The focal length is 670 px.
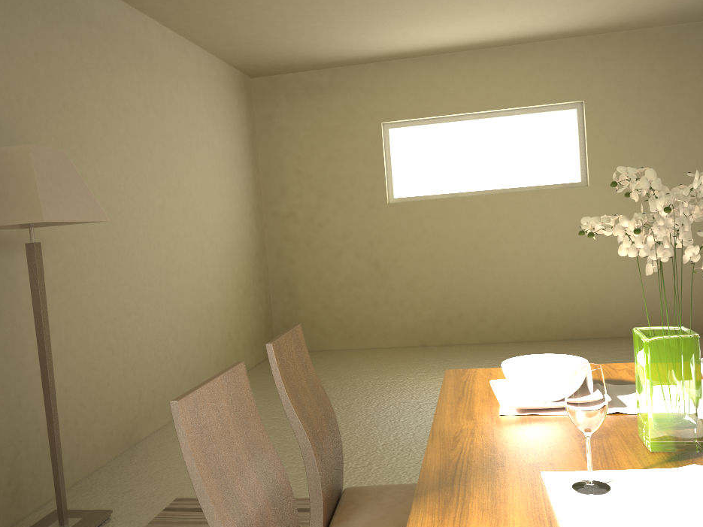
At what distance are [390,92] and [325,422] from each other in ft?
17.7

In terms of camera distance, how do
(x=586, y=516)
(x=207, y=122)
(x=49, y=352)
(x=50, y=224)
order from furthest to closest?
(x=207, y=122), (x=50, y=224), (x=49, y=352), (x=586, y=516)

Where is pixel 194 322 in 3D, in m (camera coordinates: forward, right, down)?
(5.39, -1.27, 0.48)

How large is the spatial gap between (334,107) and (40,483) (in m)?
4.75

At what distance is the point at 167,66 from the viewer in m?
5.24

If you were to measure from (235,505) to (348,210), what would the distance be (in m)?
5.86

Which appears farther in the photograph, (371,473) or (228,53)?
(228,53)

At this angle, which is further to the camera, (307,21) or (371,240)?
(371,240)

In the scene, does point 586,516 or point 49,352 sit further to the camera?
point 49,352

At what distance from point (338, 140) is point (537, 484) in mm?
6040

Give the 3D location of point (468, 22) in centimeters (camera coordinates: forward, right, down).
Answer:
(578, 102, -208)

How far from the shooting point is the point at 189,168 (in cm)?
551

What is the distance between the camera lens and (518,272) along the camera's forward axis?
679 centimetres

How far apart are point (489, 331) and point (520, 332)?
319 millimetres

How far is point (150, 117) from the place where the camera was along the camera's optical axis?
492 cm

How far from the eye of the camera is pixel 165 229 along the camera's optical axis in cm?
501

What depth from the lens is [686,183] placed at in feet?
21.1

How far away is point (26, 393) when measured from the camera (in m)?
3.42

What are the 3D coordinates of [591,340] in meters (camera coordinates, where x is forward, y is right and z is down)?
(6.65, 2.40, 0.77)

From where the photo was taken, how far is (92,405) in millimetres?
3963

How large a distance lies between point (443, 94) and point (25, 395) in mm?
4914

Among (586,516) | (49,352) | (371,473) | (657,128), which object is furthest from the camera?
(657,128)

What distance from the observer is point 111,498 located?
351 centimetres
